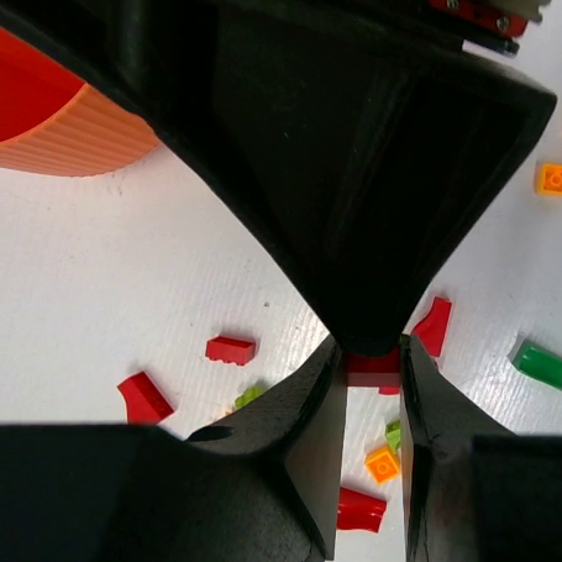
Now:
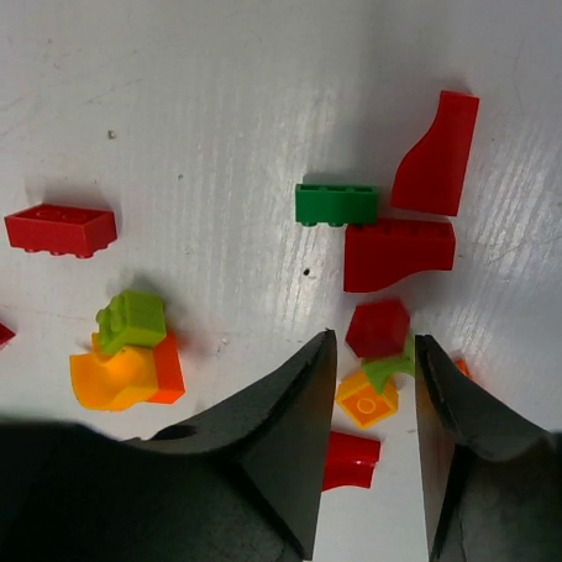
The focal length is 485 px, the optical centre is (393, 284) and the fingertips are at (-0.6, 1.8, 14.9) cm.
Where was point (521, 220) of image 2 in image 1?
[473, 363]
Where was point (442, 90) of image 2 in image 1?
[435, 296]
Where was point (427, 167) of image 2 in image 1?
[426, 332]
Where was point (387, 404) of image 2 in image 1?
[394, 467]
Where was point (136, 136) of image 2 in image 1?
[278, 306]
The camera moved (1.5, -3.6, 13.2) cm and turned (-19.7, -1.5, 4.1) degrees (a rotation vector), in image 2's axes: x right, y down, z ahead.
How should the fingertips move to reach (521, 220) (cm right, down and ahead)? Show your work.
Same point in image 1: (473, 363)
Lens distortion: small
Corrected for the turn = (473, 363) rotated by (19.7, 1.5, -4.1) degrees = (486, 188)
Parallax in x = 486 − 521 = -35 px
Pixels from centre = 486 − 393 = 93 px
Depth = (focal length × move right − pixels from centre × move ahead) / parallax = (485 × 1.5 − 93 × 13.2) / (-35) = (727.5 − 1227.6) / (-35) = -500.1 / (-35) = 14.3 cm
Right of the camera = (x − centre x) × depth / focal length = (521 − 393) × 14.3 / 485 = 3.8 cm
Down from the camera = (y − centre y) × depth / focal length = (220 − 284) × 14.3 / 485 = -1.9 cm
From the fingertips = (right, down, depth) − fingertips = (3.8, -1.9, 14.3) − (-0.6, 1.8, 14.9) = (4.4, -3.7, -0.6) cm
Between the fingers? no
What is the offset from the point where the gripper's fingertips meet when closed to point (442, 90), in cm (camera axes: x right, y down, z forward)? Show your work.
Same point in image 1: (435, 296)
Lens distortion: small
Corrected for the turn = (435, 296) rotated by (19.7, 1.5, -4.1) degrees = (445, 120)
Parallax in y = 120 − 90 = 30 px
Pixels from centre = 120 − 284 = -164 px
Depth = (focal length × move down − pixels from centre × move ahead) / parallax = (485 × (-3.6) − (-164) × 13.2) / 30 = (-1746 − (-2164.8)) / 30 = 418.8 / 30 = 14.0 cm
Right of the camera = (x − centre x) × depth / focal length = (442 − 393) × 14.0 / 485 = 1.4 cm
Down from the camera = (y − centre y) × depth / focal length = (90 − 284) × 14.0 / 485 = -5.6 cm
From the fingertips = (right, down, depth) − fingertips = (1.4, -5.6, 14.0) − (-0.6, 1.8, 14.9) = (2.0, -7.4, -0.9) cm
Between the fingers? no
